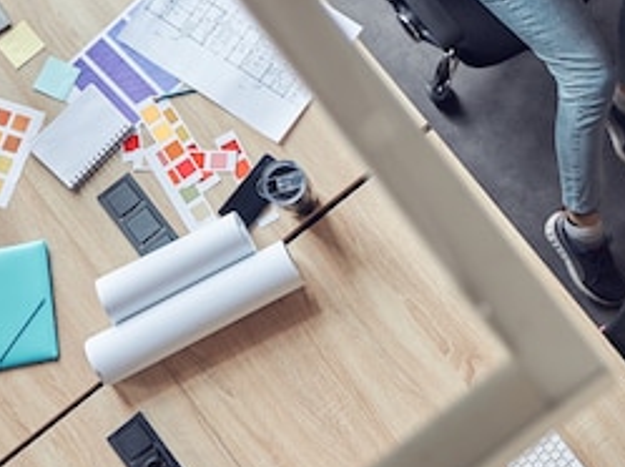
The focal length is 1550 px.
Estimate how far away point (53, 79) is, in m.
2.822
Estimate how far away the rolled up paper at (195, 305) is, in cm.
255.9
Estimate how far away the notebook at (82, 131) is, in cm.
276.6
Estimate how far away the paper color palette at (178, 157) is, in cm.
274.8
